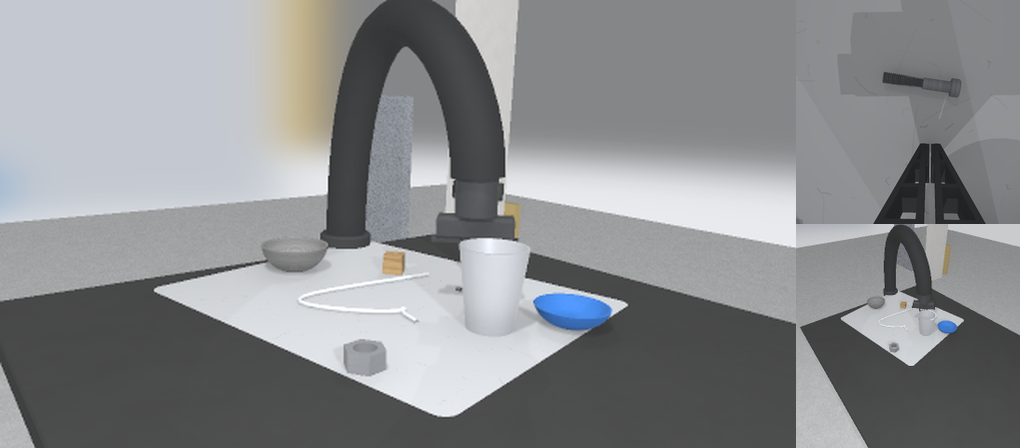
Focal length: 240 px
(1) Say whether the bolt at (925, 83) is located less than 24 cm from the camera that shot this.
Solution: yes
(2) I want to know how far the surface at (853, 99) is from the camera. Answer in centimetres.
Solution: about 13.2 cm
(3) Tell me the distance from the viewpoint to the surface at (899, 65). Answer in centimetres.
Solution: about 12.5 cm
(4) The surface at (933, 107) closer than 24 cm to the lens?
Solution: yes
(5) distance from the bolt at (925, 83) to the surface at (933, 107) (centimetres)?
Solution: about 1.7 cm
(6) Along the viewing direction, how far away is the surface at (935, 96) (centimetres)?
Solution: about 12.8 cm
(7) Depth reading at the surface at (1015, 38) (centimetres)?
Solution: about 11.7 cm
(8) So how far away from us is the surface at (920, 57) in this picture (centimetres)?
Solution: about 12.3 cm
